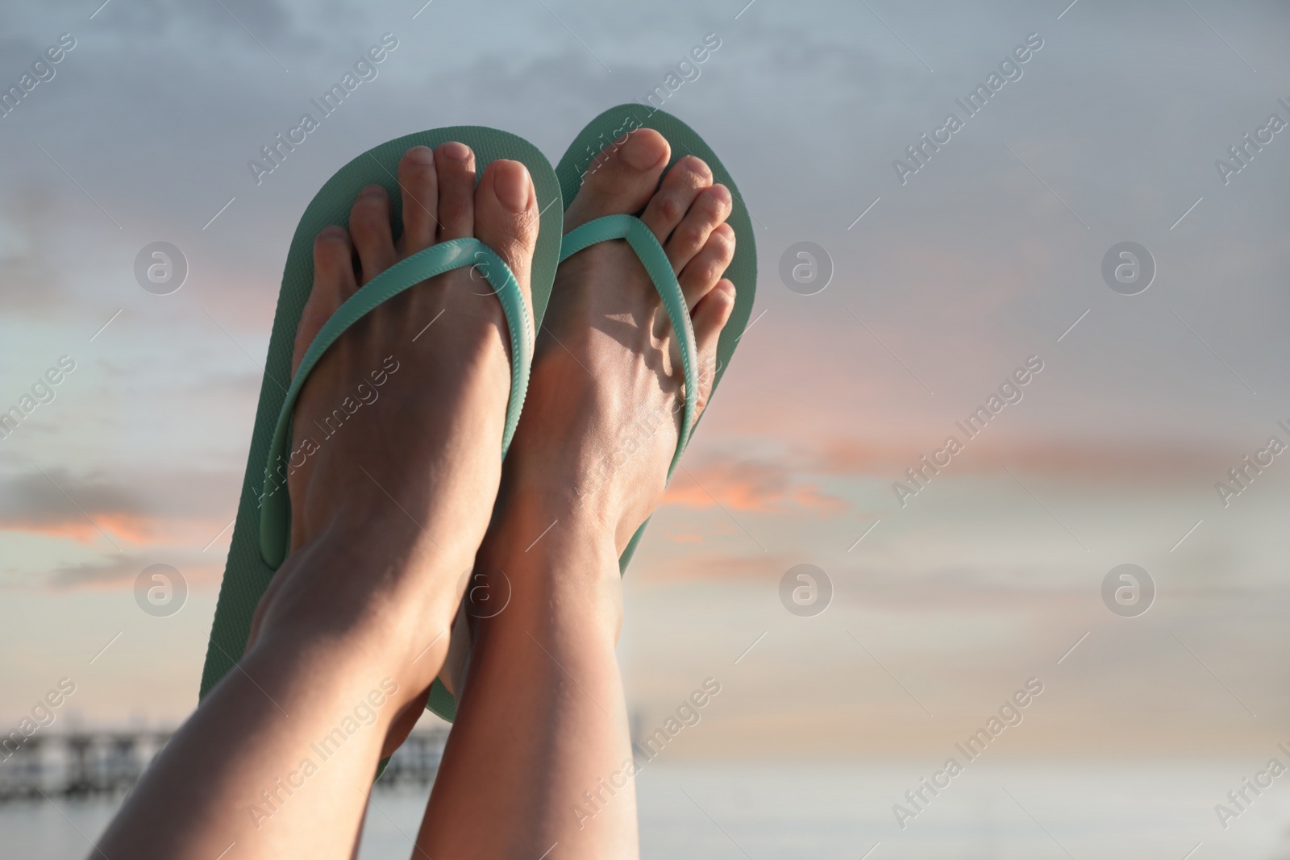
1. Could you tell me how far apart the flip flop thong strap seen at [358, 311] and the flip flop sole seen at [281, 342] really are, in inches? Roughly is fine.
2 inches
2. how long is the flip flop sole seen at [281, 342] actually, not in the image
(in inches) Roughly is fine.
9 inches
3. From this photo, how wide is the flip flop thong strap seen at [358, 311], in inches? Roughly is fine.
3 inches
